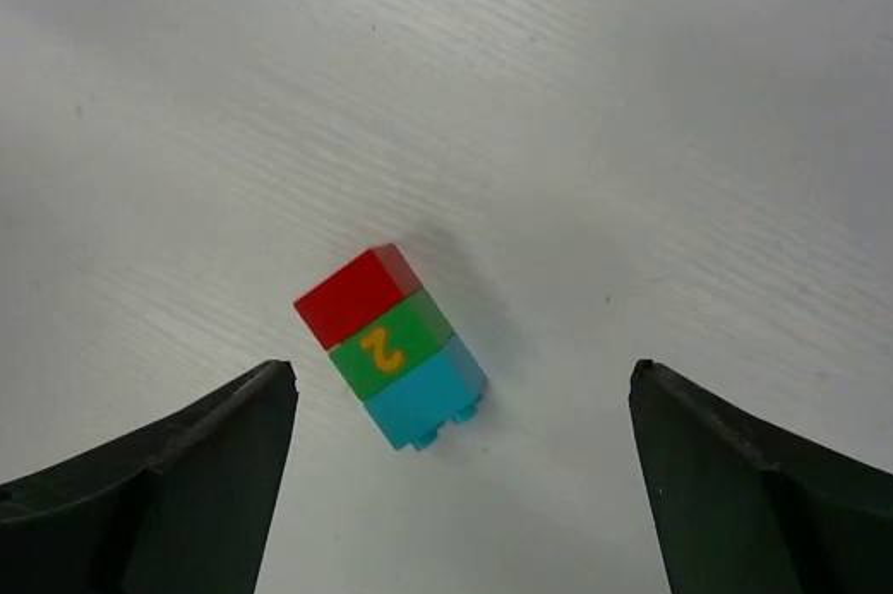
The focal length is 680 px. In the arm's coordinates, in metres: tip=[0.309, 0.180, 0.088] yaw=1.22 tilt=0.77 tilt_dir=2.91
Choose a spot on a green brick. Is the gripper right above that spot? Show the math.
Green brick: pixel (413, 331)
Going straight down, the gripper lands at: (492, 319)
Gap right in the picture ≈ -0.022 m
Gap up in the picture ≈ 0.001 m
Picture right, in the arm's axes = (cos(yaw), sin(yaw)) = (cos(1.22), sin(1.22)) = (0.344, 0.939)
Picture up, in the arm's axes = (-sin(yaw), cos(yaw)) = (-0.939, 0.344)
Move = gap right * picture right + gap up * picture up = -0.022 * (0.344, 0.939) + 0.001 * (-0.939, 0.344) = (-0.009, -0.020) m
Target = tip + move = (0.309, 0.180) + (-0.009, -0.020) = (0.300, 0.160) m
Length of the move = sqrt((-0.009)^2 + (-0.020)^2) = 0.022 m
Lined up (within 0.02 m)? 0.022 >= 0.02, so no
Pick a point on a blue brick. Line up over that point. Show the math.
Blue brick: pixel (439, 391)
Going straight down, the gripper lands at: (492, 319)
Gap right in the picture ≈ -0.014 m
Gap up in the picture ≈ -0.018 m
Picture right, in the arm's axes = (cos(yaw), sin(yaw)) = (cos(1.22), sin(1.22)) = (0.344, 0.939)
Picture up, in the arm's axes = (-sin(yaw), cos(yaw)) = (-0.939, 0.344)
Move = gap right * picture right + gap up * picture up = -0.014 * (0.344, 0.939) + (-0.018) * (-0.939, 0.344) = (0.012, -0.019) m
Target = tip + move = (0.309, 0.180) + (0.012, -0.019) = (0.321, 0.161) m
Length of the move = sqrt(0.012^2 + (-0.019)^2) = 0.022 m
Lined up to begin with (within 0.02 m)? 0.022 >= 0.02, so no
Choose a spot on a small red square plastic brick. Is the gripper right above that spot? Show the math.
Small red square plastic brick: pixel (379, 279)
Going straight down, the gripper lands at: (492, 319)
Gap right in the picture ≈ -0.032 m
Gap up in the picture ≈ 0.017 m
Picture right, in the arm's axes = (cos(yaw), sin(yaw)) = (cos(1.22), sin(1.22)) = (0.344, 0.939)
Picture up, in the arm's axes = (-sin(yaw), cos(yaw)) = (-0.939, 0.344)
Move = gap right * picture right + gap up * picture up = -0.032 * (0.344, 0.939) + 0.017 * (-0.939, 0.344) = (-0.027, -0.024) m
Target = tip + move = (0.309, 0.180) + (-0.027, -0.024) = (0.282, 0.156) m
Length of the move = sqrt((-0.027)^2 + (-0.024)^2) = 0.036 m
Lined up (within 0.02 m)? 0.036 >= 0.02, so no
